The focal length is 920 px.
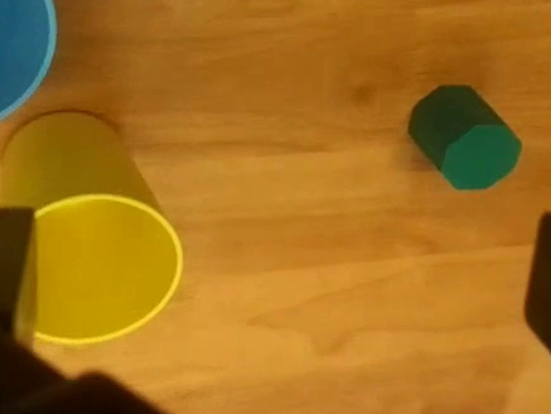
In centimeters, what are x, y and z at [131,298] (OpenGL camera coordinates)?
(-6.1, -3.9, -39.4)

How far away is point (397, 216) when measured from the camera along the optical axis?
0.518 m

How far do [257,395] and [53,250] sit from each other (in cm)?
20.9

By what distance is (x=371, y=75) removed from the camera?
457mm

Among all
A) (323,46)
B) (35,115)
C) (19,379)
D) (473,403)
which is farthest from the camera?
(473,403)

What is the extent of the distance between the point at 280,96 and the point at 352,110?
0.040m

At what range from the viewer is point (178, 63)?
419 millimetres

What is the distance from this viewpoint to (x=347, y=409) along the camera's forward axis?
1.994 feet

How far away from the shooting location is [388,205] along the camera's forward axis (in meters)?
0.512

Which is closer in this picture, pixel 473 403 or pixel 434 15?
pixel 434 15

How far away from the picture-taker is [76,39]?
0.395m

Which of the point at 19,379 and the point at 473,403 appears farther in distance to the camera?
the point at 473,403

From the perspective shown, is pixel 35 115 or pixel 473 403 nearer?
pixel 35 115

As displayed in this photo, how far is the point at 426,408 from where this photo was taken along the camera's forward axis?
63.0 cm

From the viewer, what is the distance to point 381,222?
51.9 cm

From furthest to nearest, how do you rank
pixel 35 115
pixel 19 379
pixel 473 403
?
1. pixel 473 403
2. pixel 35 115
3. pixel 19 379

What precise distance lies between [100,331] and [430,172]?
0.675 ft

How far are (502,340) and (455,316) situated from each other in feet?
0.144

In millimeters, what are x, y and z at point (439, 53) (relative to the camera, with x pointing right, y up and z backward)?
(77, 74, -461)

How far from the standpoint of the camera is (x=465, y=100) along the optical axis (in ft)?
1.524

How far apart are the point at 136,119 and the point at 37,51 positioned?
0.122 metres

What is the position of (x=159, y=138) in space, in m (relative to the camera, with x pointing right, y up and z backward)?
(-0.056, 0.033, -0.440)

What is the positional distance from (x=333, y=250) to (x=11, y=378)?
42.1cm
